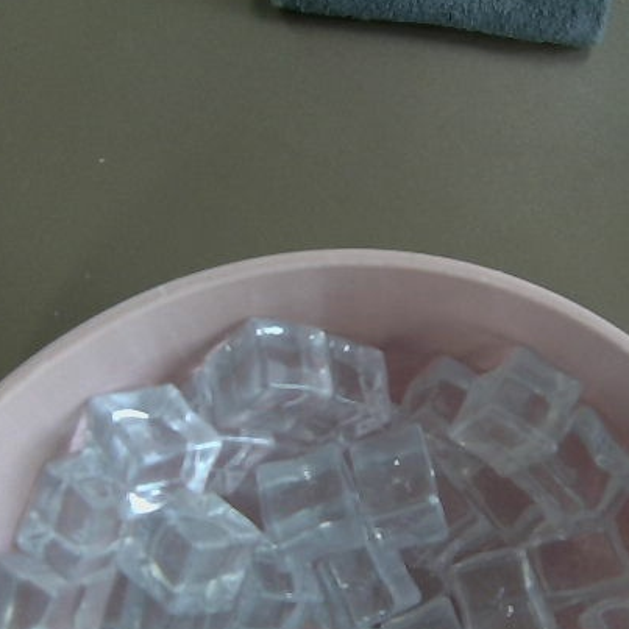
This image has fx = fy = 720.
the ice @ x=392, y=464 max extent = 3 centimeters.
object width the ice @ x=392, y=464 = 2 centimeters.
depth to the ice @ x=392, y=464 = 19 centimeters.
